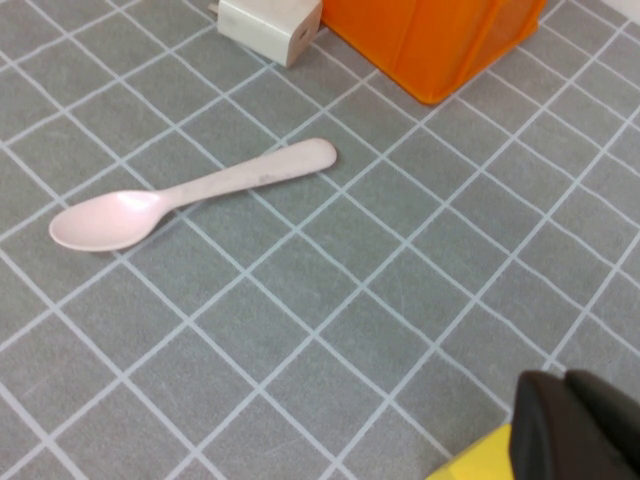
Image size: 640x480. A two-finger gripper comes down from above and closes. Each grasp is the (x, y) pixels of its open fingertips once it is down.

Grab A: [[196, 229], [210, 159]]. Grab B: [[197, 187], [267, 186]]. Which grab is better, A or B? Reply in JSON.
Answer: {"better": "A", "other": "too_narrow"}

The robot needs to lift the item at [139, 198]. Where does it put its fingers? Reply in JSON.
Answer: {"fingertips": [[194, 168], [219, 220]]}

